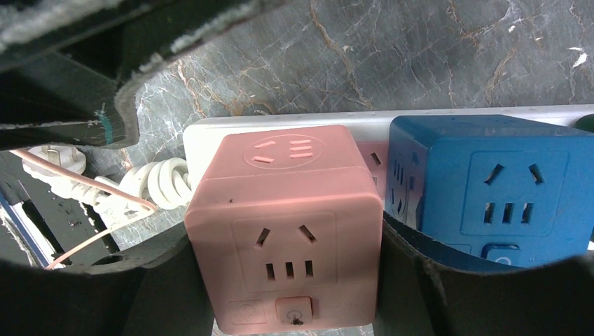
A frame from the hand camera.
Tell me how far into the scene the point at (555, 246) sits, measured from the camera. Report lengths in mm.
about 108 millimeters
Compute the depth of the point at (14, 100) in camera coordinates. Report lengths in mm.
about 72 millimeters
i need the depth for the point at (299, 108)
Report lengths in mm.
about 190 millimeters
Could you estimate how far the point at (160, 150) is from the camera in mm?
about 209 millimeters
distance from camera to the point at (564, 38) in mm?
about 164 millimeters
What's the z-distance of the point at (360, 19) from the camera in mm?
about 171 millimeters
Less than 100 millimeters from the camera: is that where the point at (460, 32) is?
nope
